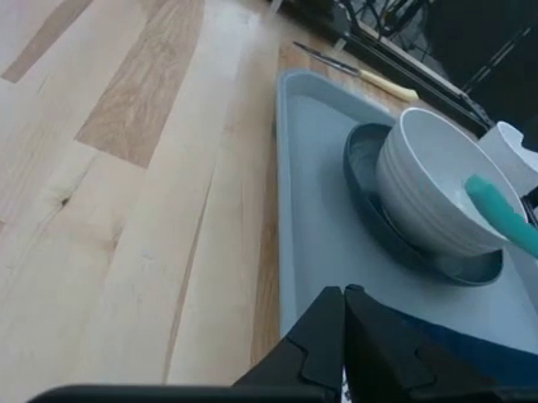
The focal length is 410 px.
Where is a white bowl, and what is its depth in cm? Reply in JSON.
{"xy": [432, 157], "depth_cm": 41.9}
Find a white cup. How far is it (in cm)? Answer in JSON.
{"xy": [524, 165], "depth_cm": 44.8}
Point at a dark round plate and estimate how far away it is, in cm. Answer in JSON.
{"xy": [473, 271], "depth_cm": 38.3}
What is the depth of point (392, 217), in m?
0.352
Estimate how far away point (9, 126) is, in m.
0.233
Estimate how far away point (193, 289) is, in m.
0.237
